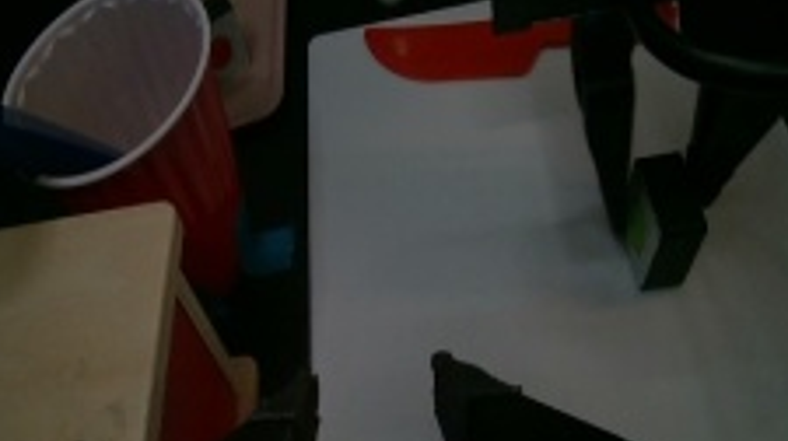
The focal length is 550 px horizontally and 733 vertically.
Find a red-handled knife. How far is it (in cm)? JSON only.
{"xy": [471, 50], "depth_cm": 36.0}
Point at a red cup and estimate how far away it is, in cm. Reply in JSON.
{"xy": [127, 68], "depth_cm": 27.9}
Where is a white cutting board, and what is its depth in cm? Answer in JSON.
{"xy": [464, 222], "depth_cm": 30.9}
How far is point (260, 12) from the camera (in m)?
0.410
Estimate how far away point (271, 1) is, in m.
0.413
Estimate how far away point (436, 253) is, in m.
0.304
